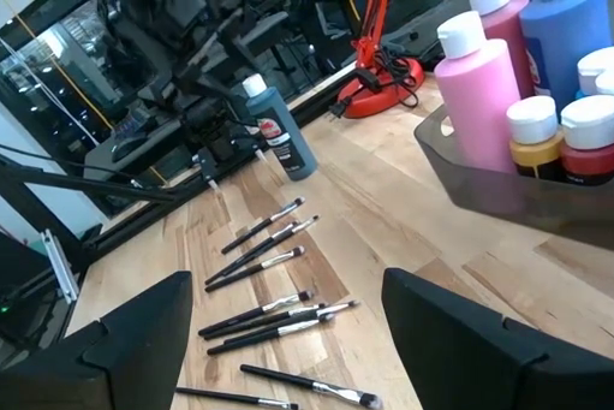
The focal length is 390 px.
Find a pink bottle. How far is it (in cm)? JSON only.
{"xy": [475, 72], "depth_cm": 26.8}
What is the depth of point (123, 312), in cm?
7.8
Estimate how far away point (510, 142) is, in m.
0.281
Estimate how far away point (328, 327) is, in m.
0.346
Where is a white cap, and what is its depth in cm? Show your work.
Location: (590, 116)
Edge pixels: (590, 97), (593, 149)
Apparent span = sqrt((593 - 590)^2 + (149 - 97)^2) = 52 px
Real span: about 3.2 cm
Depth = focal length * real span / apparent span = 390 * 3.2 / 52 = 24.0 cm
